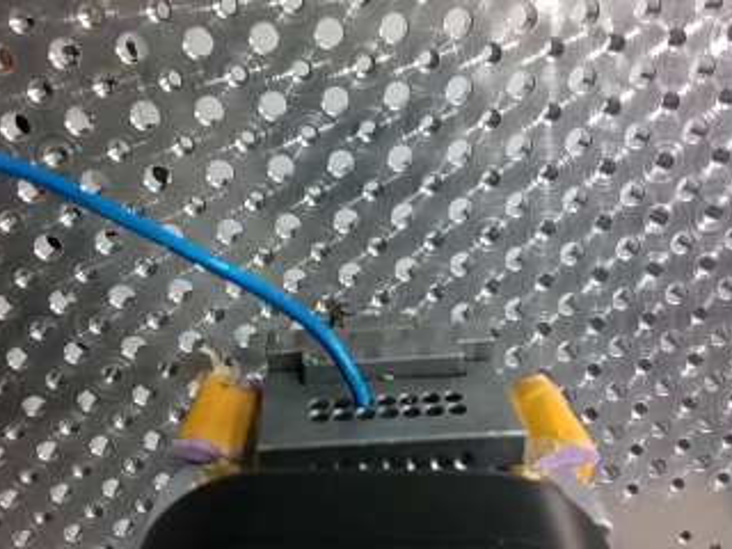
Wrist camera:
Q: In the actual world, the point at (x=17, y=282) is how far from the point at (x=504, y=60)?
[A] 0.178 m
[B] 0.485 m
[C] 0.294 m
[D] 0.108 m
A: A
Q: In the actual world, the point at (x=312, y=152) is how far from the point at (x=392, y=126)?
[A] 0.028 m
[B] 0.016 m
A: A
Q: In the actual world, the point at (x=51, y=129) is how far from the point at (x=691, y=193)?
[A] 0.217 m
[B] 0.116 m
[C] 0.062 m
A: A
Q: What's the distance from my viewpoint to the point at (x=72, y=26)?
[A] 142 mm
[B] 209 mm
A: B
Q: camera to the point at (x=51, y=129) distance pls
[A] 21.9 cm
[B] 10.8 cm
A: A
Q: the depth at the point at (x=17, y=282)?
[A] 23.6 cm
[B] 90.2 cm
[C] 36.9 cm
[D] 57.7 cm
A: A
